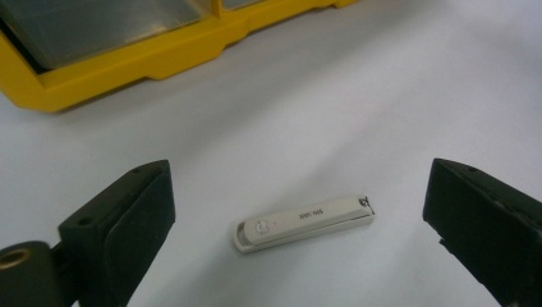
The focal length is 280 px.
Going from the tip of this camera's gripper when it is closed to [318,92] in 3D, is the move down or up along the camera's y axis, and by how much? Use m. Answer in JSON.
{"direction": "up", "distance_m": 0.052}

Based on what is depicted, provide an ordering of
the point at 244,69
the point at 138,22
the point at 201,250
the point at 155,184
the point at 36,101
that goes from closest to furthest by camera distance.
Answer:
the point at 155,184 < the point at 201,250 < the point at 36,101 < the point at 138,22 < the point at 244,69

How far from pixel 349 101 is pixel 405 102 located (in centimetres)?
4.4

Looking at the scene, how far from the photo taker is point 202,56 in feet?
0.677

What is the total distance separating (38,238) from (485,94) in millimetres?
308

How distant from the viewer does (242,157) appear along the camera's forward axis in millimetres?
167

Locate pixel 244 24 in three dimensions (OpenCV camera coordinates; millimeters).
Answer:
(-20, -100, 214)

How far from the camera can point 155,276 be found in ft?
0.416

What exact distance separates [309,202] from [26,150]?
165 millimetres

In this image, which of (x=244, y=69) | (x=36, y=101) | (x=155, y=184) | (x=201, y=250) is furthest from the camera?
(x=244, y=69)

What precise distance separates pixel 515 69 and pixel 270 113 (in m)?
0.225

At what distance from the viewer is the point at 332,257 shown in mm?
139

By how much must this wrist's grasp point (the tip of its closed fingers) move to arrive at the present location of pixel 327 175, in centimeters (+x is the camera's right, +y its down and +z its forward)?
(2.4, 0.6, 5.2)

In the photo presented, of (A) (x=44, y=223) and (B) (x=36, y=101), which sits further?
(B) (x=36, y=101)

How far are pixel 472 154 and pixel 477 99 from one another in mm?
60

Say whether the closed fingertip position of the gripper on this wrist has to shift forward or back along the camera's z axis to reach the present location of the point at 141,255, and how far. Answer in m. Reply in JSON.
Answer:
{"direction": "back", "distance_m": 0.041}

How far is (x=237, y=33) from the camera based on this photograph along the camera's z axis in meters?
0.213

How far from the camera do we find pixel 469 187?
0.238ft

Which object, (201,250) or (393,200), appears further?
(393,200)

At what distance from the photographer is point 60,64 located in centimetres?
16.4

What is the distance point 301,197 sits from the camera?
0.511 ft

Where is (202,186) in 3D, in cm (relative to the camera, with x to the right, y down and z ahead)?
(-3.8, 1.8, 15.4)

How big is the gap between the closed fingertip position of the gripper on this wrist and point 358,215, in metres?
0.057

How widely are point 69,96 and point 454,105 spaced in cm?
26.4

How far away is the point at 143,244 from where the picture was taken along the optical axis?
0.074 meters

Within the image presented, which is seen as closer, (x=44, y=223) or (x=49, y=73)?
(x=44, y=223)

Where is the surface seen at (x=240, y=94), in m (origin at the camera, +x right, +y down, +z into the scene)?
(-0.022, -0.042, 0.197)
